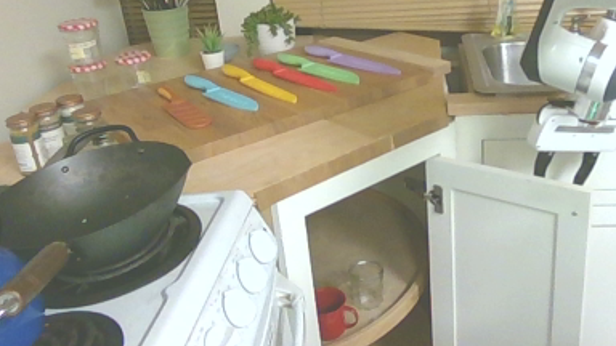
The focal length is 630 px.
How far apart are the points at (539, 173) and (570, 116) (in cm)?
13.4
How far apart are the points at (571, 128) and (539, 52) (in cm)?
19.8
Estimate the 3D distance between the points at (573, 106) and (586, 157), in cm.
13.9
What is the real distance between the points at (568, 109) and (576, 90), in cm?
11.3
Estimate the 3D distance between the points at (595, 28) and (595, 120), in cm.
17.0
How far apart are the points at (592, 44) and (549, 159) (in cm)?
25.1
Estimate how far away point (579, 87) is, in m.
1.029
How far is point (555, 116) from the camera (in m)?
1.127
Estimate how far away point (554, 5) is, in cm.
94.7
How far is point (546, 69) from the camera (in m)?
1.043
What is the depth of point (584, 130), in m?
1.167
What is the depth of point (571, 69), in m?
1.022
